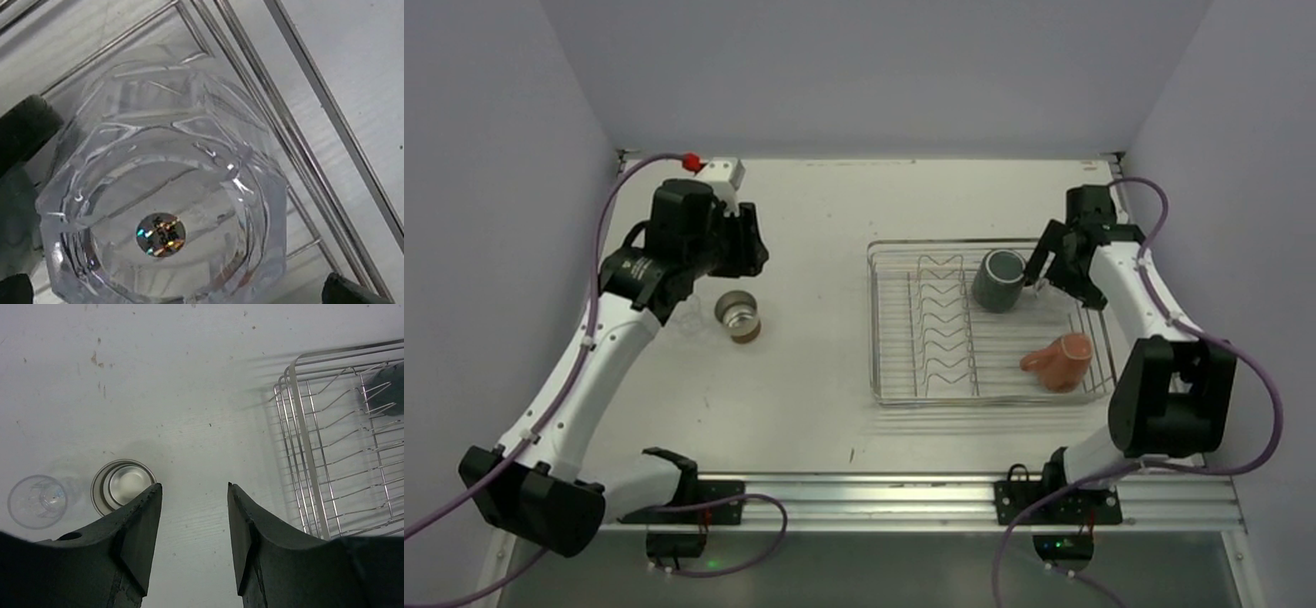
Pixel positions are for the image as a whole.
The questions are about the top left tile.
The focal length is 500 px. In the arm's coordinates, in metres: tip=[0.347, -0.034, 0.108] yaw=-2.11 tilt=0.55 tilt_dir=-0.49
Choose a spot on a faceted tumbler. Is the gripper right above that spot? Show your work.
Faceted tumbler: at (165, 232)
Spot straight below the gripper: (173, 274)
Gap right in the picture ≈ -0.001 m
Gap up in the picture ≈ 0.019 m
Picture right, in the arm's axes = (cos(yaw), sin(yaw)) = (cos(-2.11), sin(-2.11)) = (-0.513, -0.858)
Picture up, in the arm's axes = (-sin(yaw), cos(yaw)) = (0.858, -0.513)
Move = gap right * picture right + gap up * picture up = -0.001 * (-0.513, -0.858) + 0.019 * (0.858, -0.513) = (0.017, -0.009) m
Goal = tip + move = (0.347, -0.034) + (0.017, -0.009) = (0.364, -0.043) m
Distance to move = sqrt(0.017^2 + (-0.009)^2) = 0.019 m
Lined up (within 0.02 m)? 0.019 < 0.02, so yes
